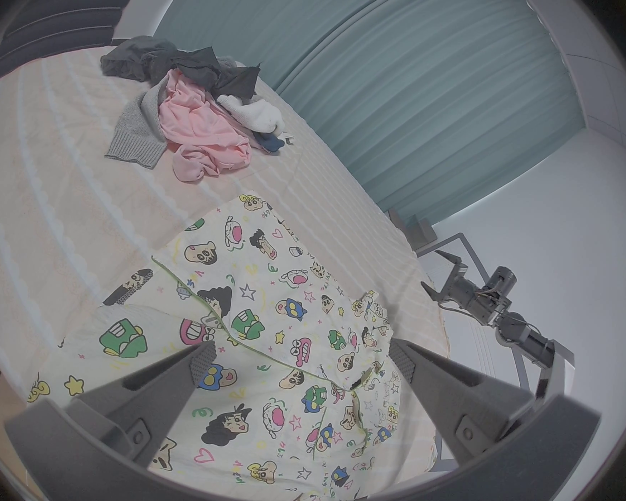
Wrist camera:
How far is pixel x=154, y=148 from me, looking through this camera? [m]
Pixel x=154, y=148 sits about 0.230 metres away.
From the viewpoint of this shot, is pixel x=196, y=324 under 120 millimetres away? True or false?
false
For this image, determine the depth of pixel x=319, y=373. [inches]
11.1 inches.
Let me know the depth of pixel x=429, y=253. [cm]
Depth: 139.5 centimetres.
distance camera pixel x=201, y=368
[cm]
Somewhere near 7.6 centimetres.
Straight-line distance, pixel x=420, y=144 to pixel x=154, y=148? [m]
~1.592 metres
